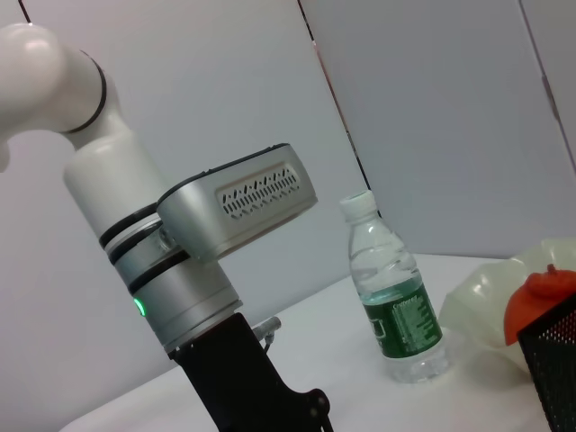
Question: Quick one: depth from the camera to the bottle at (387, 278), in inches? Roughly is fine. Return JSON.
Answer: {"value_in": 19}

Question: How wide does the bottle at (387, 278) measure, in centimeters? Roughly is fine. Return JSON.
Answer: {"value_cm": 6}

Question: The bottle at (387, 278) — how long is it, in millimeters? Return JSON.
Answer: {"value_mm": 181}

